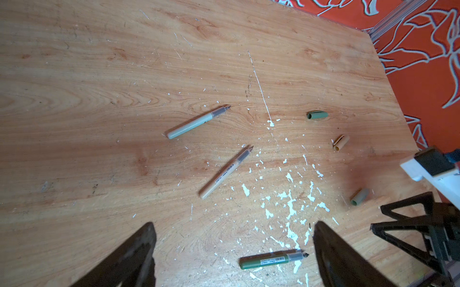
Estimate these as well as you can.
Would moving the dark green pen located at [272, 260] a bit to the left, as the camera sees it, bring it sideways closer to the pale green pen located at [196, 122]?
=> yes
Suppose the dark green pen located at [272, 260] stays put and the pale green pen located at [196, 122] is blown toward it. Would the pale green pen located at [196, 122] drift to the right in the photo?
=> yes
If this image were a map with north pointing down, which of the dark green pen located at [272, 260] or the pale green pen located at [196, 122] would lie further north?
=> the dark green pen
